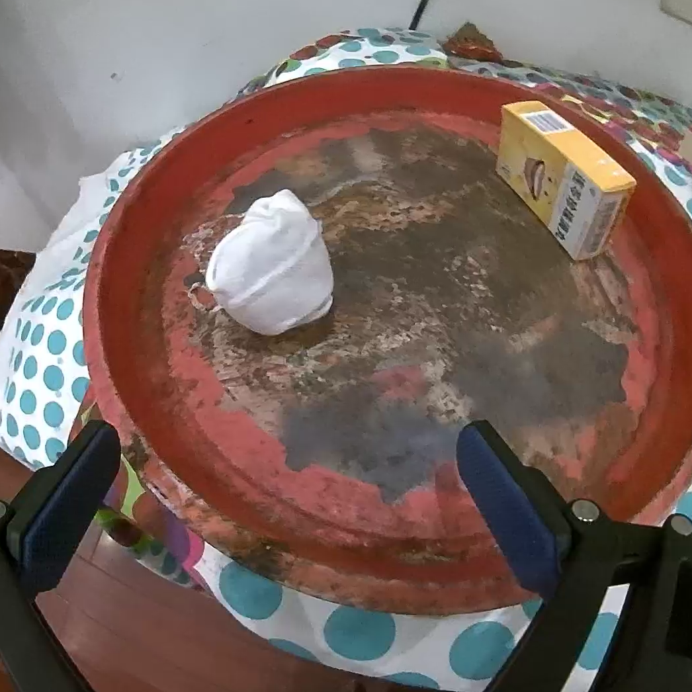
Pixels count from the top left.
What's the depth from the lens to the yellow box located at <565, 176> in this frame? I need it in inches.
6.5 in.
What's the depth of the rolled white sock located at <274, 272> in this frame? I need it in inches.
6.1 in.
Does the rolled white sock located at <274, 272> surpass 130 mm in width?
No.
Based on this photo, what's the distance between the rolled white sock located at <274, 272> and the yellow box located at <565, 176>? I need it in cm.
15.6 cm.
